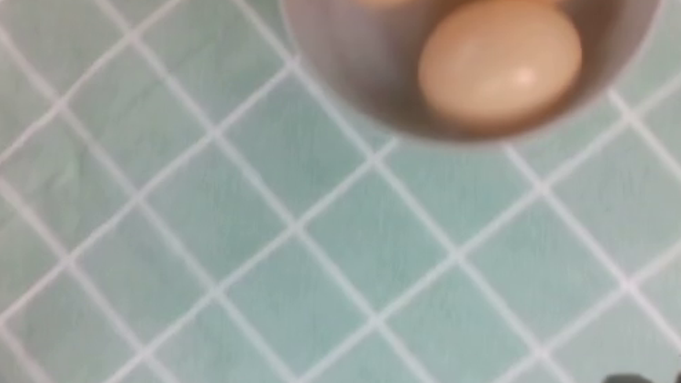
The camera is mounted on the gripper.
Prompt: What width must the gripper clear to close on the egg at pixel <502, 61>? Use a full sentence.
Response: A grasp on the egg at pixel <502, 61> requires a jaw opening of about 5.1 centimeters.

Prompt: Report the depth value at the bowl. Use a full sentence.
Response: The camera is separated from the bowl by 29.9 centimeters.

